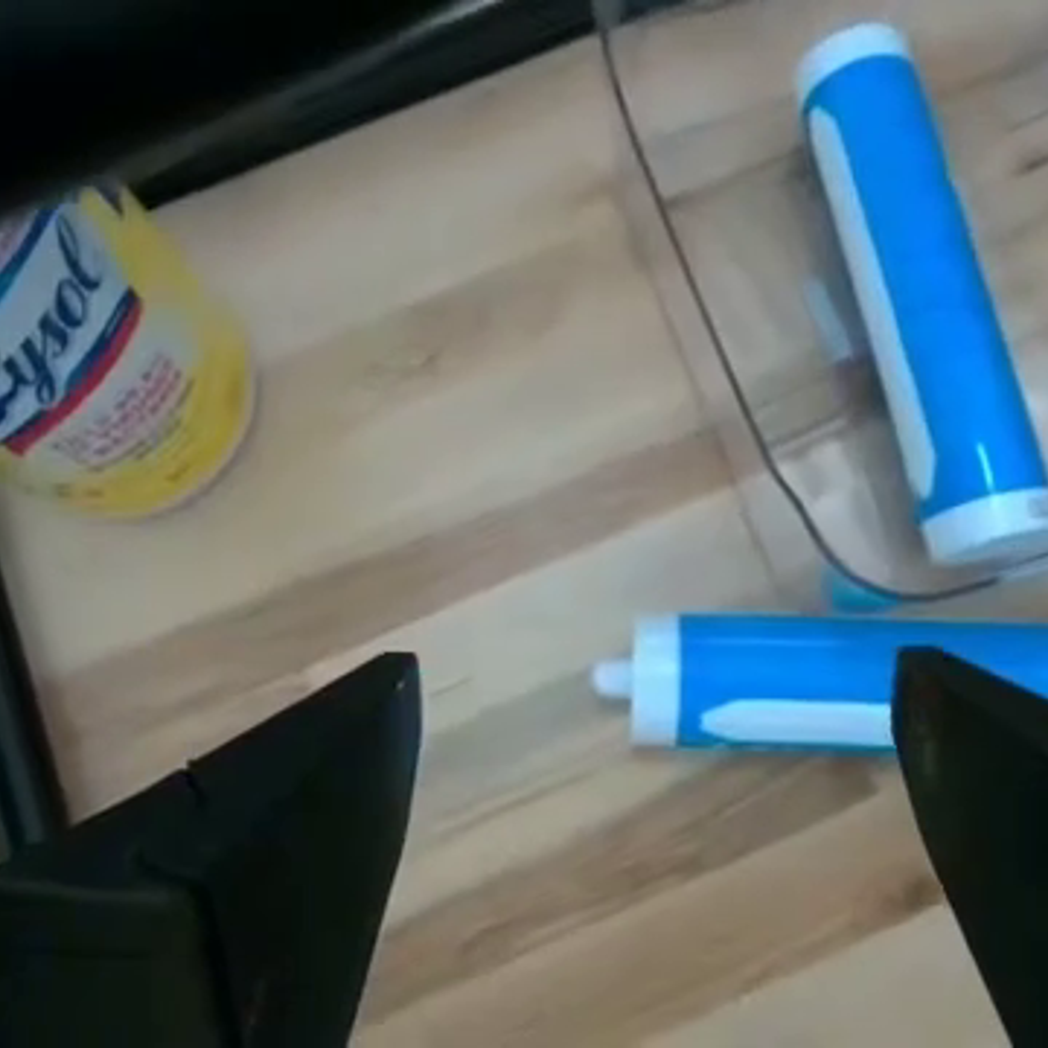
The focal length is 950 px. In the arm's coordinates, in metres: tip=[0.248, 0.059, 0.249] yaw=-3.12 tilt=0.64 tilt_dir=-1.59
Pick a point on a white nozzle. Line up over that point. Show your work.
White nozzle: at (612, 673)
Spot straight below the gripper: (589, 779)
Offset right in the picture: about 0.007 m
Offset up in the picture: about 0.036 m
Picture right, in the arm's axes = (cos(yaw), sin(yaw)) = (cos(-3.12), sin(-3.12)) = (-1.000, -0.022)
Picture up, in the arm's axes = (-sin(yaw), cos(yaw)) = (0.022, -1.000)
Move = offset right * picture right + offset up * picture up = 0.007 * (-1.000, -0.022) + 0.036 * (0.022, -1.000) = (-0.006, -0.036) m
Goal = tip + move = (0.248, 0.059) + (-0.006, -0.036) = (0.242, 0.023) m
Distance to move = sqrt((-0.006)^2 + (-0.036)^2) = 0.036 m
Lined up to begin with (within 0.02 m)? 0.036 >= 0.02, so no
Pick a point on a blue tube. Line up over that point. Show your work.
Blue tube: at (988, 507)
Spot straight below the gripper: (589, 779)
Offset right in the picture: about 0.140 m
Offset up in the picture: about 0.091 m
Picture right, in the arm's axes = (cos(yaw), sin(yaw)) = (cos(-3.12), sin(-3.12)) = (-1.000, -0.022)
Picture up, in the arm's axes = (-sin(yaw), cos(yaw)) = (0.022, -1.000)
Move = offset right * picture right + offset up * picture up = 0.140 * (-1.000, -0.022) + 0.091 * (0.022, -1.000) = (-0.138, -0.094) m
Goal = tip + move = (0.248, 0.059) + (-0.138, -0.094) = (0.110, -0.035) m
Distance to move = sqrt((-0.138)^2 + (-0.094)^2) = 0.167 m
Lined up to begin with (within 0.02 m)? 0.167 >= 0.02, so no
